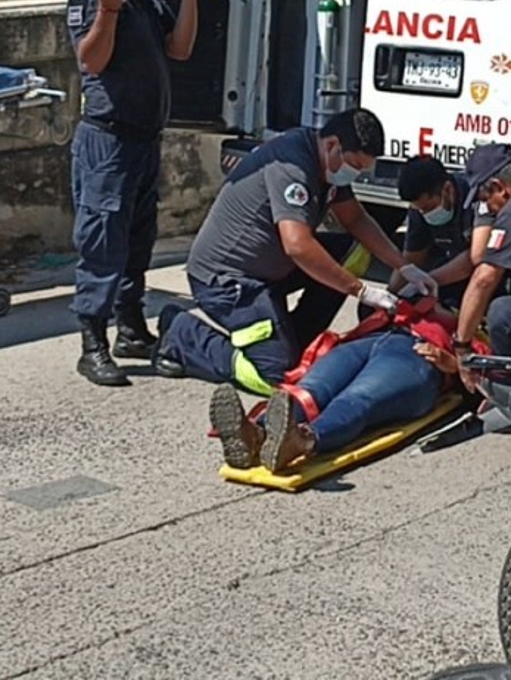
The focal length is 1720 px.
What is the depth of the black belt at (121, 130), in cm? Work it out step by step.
Endpoints: (80, 123), (161, 136)
Real size: about 33.2 cm
Apparent size = sqrt((161 - 80)^2 + (136 - 123)^2) = 82 px
Depth = focal length * real size / apparent size = 1720 * 33.2 / 82 = 696.4 cm
